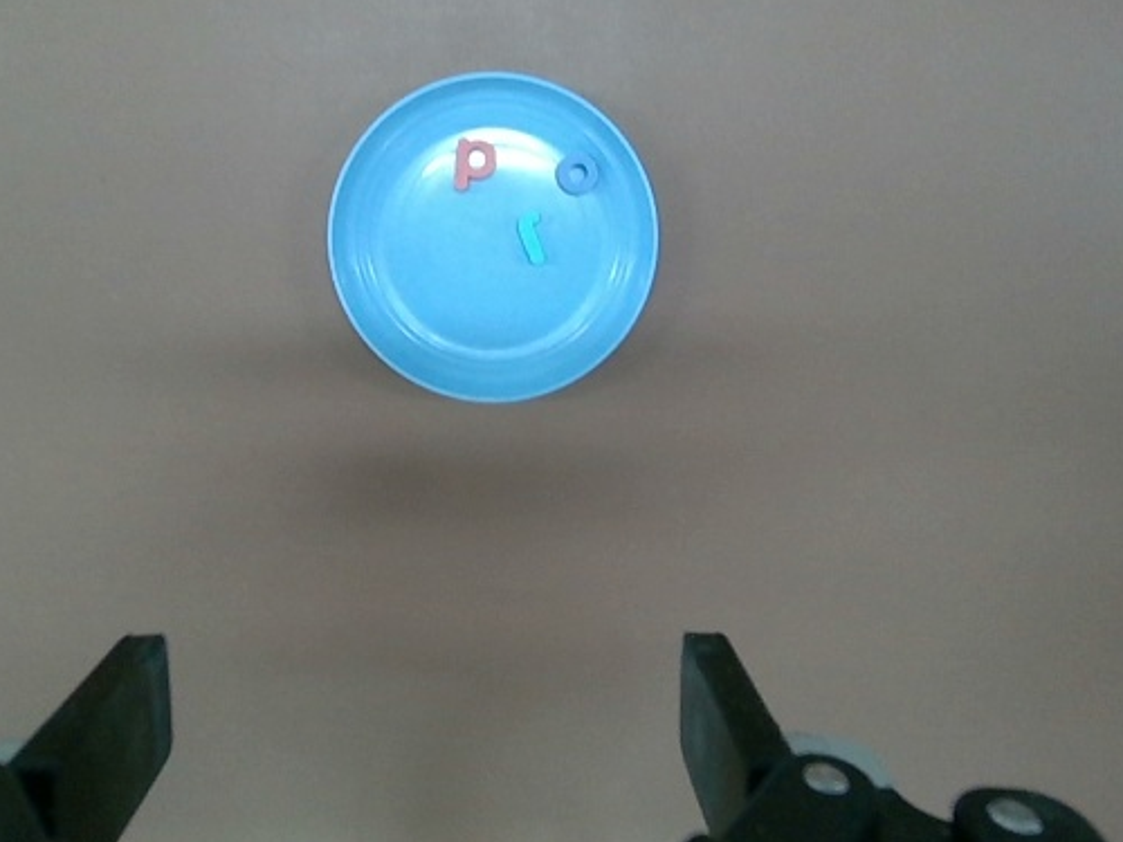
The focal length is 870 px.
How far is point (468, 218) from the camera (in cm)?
54.1
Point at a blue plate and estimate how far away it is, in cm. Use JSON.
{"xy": [492, 234], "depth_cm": 54.2}
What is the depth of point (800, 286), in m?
0.552
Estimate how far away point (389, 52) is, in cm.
52.9
